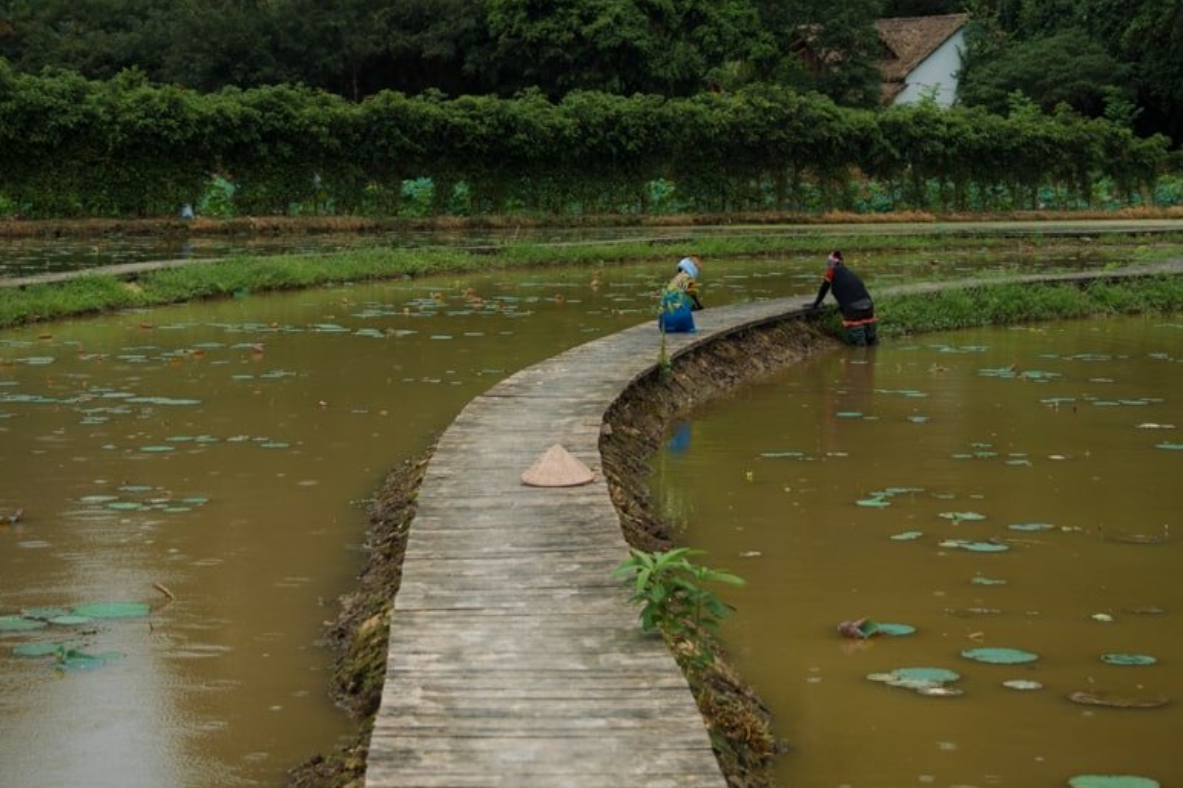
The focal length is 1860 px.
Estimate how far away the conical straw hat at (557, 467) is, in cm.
851.6
